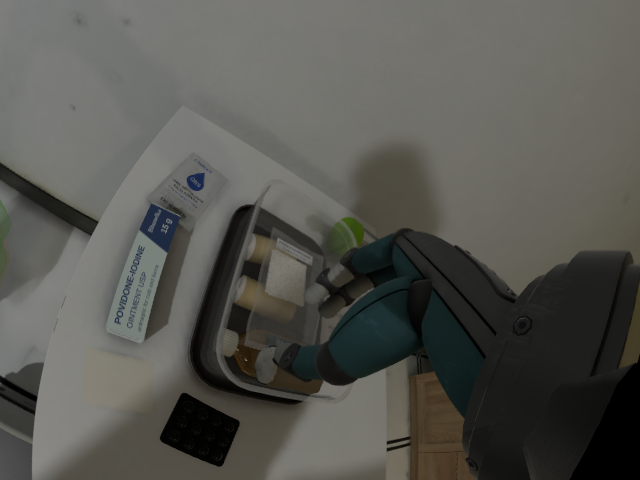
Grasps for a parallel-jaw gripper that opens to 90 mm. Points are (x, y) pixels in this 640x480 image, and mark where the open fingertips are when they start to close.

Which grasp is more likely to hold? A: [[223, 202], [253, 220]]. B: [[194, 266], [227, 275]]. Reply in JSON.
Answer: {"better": "B", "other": "off_balance"}

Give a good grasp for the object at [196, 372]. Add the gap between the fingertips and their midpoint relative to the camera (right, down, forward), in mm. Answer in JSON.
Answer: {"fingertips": [[192, 281], [220, 287]], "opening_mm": 30, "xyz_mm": [-110, 43, 241]}

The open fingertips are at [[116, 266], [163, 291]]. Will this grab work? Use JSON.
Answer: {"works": true}

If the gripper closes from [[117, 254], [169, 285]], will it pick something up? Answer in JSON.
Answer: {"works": true}

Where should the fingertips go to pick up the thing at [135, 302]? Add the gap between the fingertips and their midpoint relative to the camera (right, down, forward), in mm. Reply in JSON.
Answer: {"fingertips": [[115, 260], [168, 282]], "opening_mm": 53, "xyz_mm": [-154, 28, 197]}

